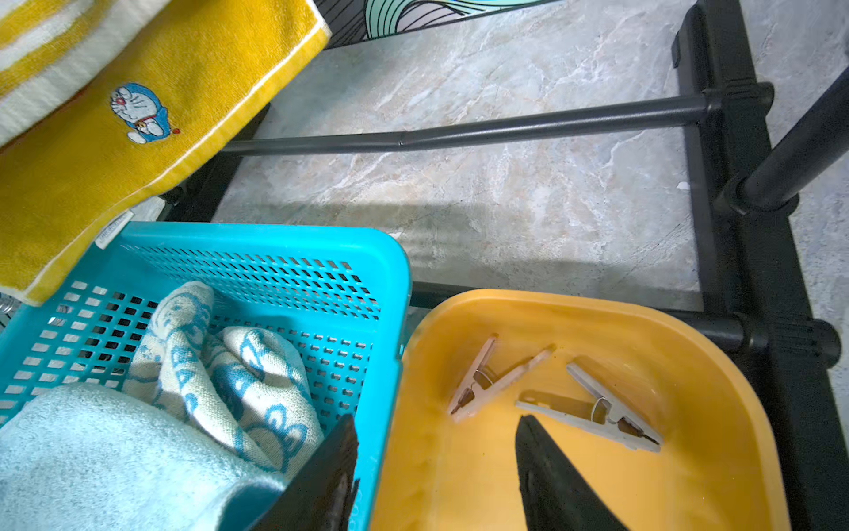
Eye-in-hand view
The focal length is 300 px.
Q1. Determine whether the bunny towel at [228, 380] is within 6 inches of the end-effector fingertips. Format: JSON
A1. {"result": false}

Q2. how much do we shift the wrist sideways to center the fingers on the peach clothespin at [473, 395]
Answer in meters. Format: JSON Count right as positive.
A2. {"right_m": 0.028}

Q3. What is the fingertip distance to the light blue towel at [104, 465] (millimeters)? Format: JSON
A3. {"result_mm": 267}

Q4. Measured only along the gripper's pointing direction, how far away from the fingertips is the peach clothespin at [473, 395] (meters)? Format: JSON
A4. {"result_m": 0.086}

